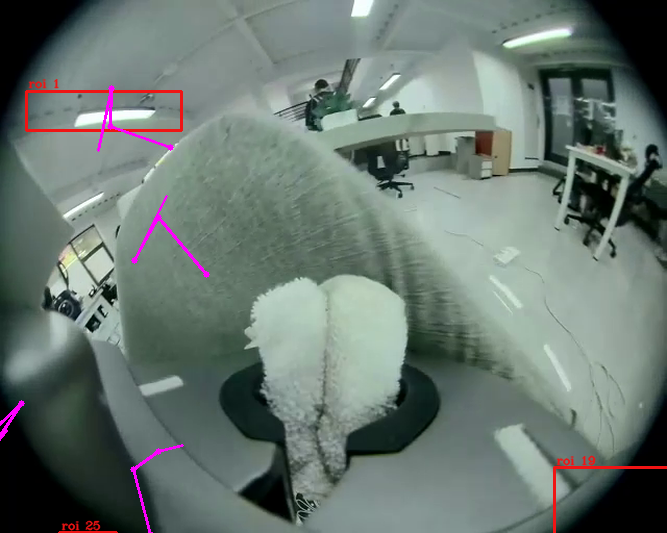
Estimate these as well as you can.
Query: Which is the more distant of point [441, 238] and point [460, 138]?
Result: point [460, 138]
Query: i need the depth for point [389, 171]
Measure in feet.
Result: 6.0 ft
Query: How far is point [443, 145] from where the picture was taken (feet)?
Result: 8.9 ft
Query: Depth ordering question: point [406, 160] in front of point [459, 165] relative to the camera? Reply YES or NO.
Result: YES
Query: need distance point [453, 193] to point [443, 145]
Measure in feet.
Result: 7.2 ft
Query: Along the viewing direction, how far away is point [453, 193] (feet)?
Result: 5.7 ft
